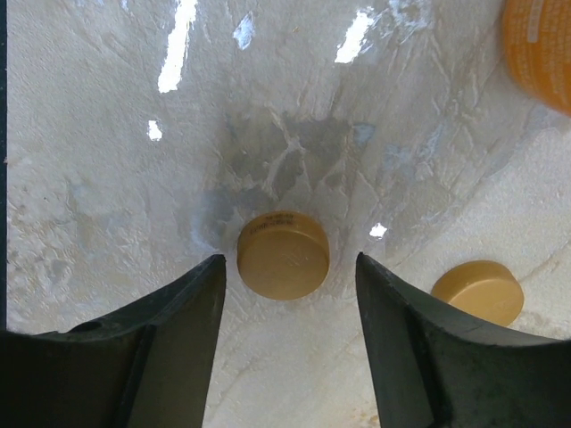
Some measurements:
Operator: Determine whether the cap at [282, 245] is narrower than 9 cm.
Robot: Yes
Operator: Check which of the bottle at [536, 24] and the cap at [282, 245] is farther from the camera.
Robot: The cap
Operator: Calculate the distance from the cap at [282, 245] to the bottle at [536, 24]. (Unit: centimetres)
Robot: Approximately 11 cm
